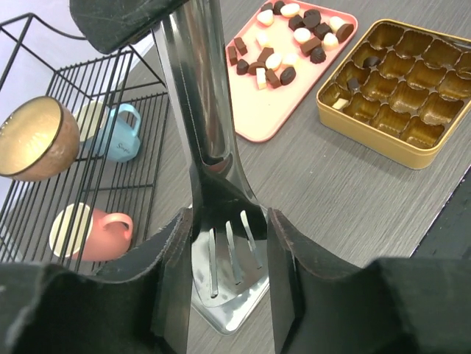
Q1. From the wrist camera's view, if the gripper slides left, is it moving toward or away from the handle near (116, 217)?
[A] toward [B] away from
A1. A

Q2. Is the handle in the direction the gripper goes when it moves right in the camera image?
[A] yes [B] no
A2. B

